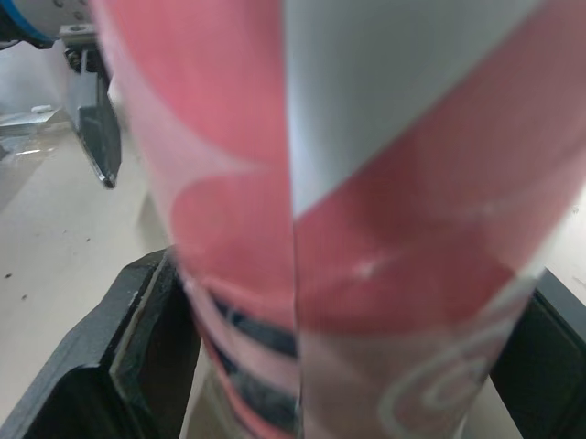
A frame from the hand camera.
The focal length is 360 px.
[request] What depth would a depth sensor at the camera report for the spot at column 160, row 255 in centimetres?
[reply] The range from the camera to the spot at column 160, row 255 is 7.6 centimeters.
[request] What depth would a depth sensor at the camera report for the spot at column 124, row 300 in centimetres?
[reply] The range from the camera to the spot at column 124, row 300 is 6.4 centimeters.
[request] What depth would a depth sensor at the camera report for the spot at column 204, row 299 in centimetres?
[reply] The range from the camera to the spot at column 204, row 299 is 6.5 centimeters.
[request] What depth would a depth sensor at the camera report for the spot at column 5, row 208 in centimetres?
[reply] The range from the camera to the spot at column 5, row 208 is 16.8 centimeters.
